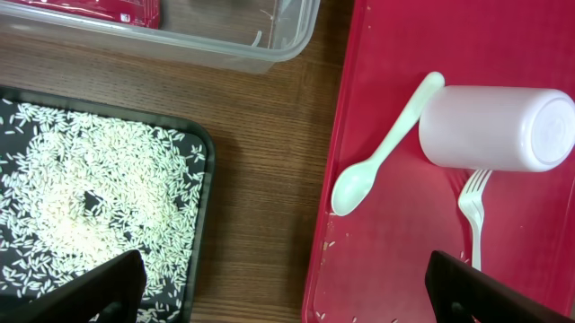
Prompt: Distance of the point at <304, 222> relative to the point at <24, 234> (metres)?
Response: 0.22 meters

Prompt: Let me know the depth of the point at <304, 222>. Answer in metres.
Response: 0.27 meters

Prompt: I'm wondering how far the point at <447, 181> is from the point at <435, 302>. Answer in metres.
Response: 0.23 meters

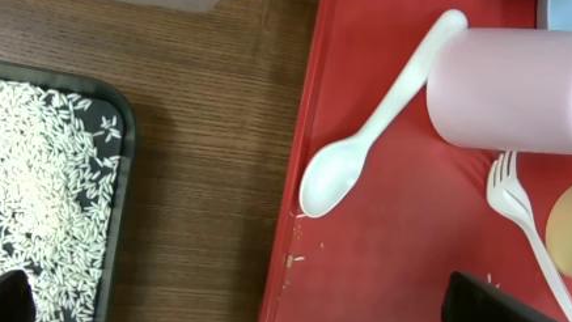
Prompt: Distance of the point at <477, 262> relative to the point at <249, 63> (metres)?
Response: 0.21 meters

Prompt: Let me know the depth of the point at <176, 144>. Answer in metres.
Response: 0.25 meters

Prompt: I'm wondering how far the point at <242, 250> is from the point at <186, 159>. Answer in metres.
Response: 0.07 meters

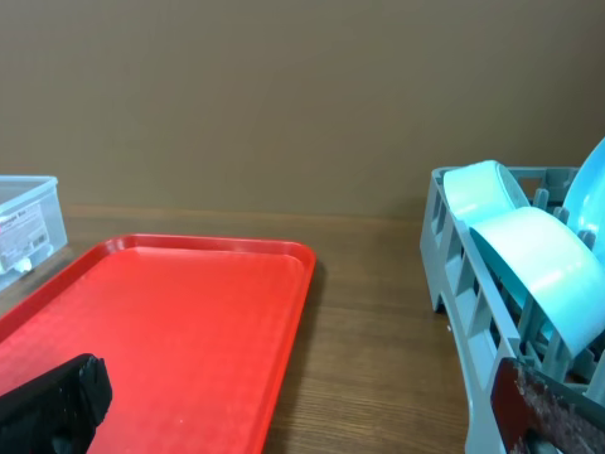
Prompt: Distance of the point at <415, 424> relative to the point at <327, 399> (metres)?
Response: 0.07 meters

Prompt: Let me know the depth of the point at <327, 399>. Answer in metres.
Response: 0.32 meters

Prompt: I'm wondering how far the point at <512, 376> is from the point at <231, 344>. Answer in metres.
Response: 0.32 meters

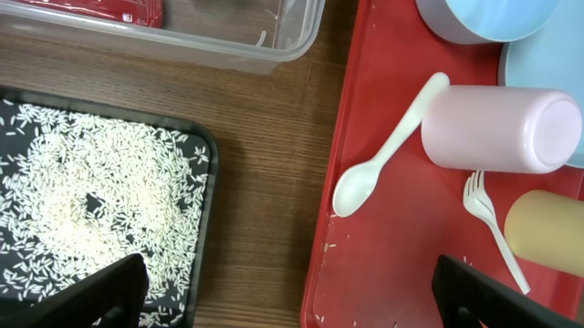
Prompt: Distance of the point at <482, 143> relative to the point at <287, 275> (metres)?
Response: 0.19 meters

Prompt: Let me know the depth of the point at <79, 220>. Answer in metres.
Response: 0.23 meters

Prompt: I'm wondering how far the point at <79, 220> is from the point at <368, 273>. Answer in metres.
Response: 0.25 meters

